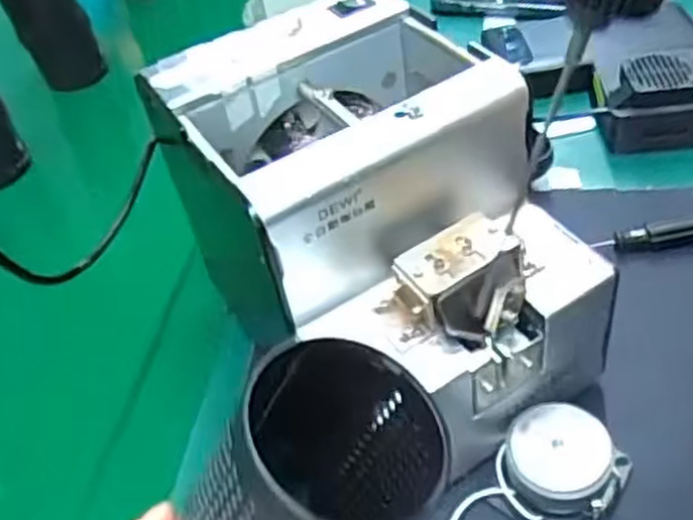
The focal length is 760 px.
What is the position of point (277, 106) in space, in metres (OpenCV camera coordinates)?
(-0.031, -0.070, 0.345)

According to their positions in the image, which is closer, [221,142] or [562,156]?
[221,142]

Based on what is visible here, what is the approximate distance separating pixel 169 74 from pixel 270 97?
0.045m

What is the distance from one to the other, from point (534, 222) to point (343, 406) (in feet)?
0.457

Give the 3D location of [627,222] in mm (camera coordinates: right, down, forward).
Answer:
(161, -22, 425)

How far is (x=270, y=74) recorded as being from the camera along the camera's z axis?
0.334 meters

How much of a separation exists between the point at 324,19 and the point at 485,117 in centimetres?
10.3

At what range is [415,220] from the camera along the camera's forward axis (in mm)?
317

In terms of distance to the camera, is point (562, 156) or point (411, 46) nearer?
point (411, 46)

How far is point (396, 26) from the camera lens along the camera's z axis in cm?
35.3

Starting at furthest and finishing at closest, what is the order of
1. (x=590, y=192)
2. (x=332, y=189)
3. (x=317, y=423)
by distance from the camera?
(x=590, y=192) > (x=332, y=189) > (x=317, y=423)

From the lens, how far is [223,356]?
1.408ft

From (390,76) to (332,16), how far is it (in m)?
0.041

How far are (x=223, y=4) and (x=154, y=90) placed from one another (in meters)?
0.709

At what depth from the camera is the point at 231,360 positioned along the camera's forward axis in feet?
1.387

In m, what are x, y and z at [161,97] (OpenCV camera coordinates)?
(-0.078, -0.069, 0.324)

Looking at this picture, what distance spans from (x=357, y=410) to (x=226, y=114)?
0.158 m

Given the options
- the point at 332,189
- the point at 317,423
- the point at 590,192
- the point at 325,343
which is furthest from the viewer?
the point at 590,192

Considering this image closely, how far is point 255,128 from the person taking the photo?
1.135 feet

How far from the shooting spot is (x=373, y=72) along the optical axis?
0.365 m

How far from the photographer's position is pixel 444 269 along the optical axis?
29.1 cm

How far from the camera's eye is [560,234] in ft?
1.061
